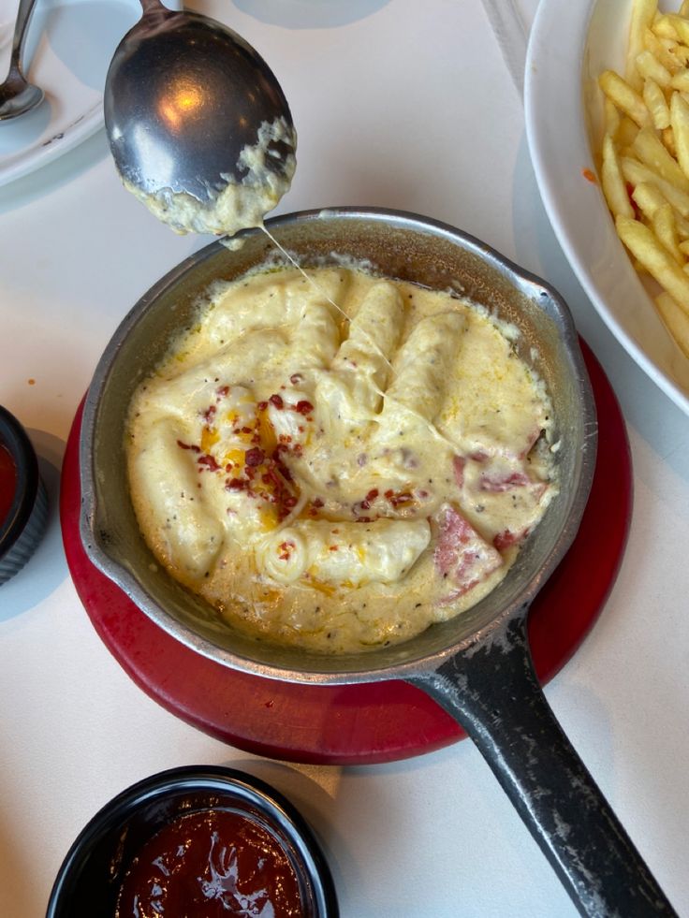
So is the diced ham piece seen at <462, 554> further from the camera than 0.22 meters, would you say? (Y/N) Y
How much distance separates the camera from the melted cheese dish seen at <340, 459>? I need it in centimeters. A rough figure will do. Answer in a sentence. The distance between the lens and the melted cheese dish seen at <340, 459> is 38 centimeters.
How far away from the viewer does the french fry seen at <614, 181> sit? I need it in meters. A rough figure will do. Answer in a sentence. The french fry seen at <614, 181> sits 0.39 meters from the camera.
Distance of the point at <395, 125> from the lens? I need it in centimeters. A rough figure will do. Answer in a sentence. The point at <395, 125> has a depth from the camera of 46 centimeters.
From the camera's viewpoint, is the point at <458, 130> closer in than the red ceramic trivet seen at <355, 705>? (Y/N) N
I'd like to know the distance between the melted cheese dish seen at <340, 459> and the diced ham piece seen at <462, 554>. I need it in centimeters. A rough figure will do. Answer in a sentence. The 3D distance between the melted cheese dish seen at <340, 459> and the diced ham piece seen at <462, 554> comes to 5 centimeters.
